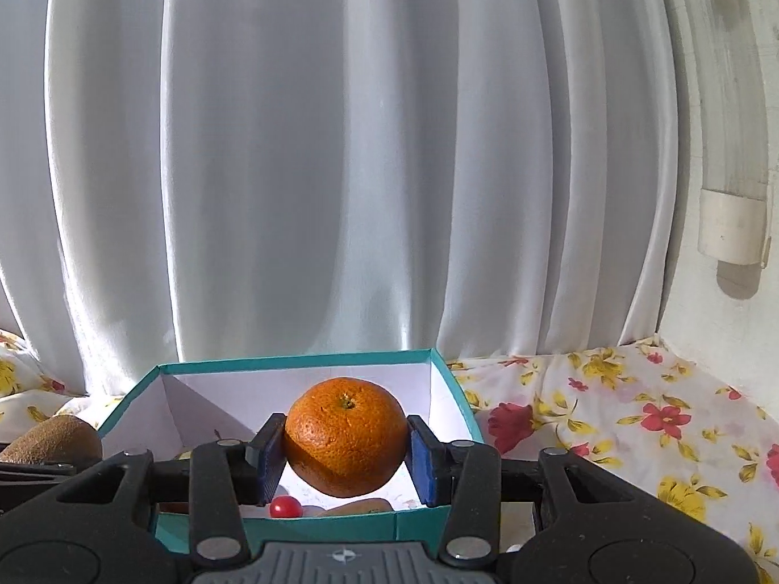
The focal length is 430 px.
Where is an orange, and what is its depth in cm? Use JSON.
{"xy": [345, 430], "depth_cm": 12.2}
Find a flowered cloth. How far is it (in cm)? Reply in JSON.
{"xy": [636, 410], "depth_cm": 42.7}
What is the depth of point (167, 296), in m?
0.518
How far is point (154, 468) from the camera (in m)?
0.085
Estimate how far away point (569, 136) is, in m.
0.444
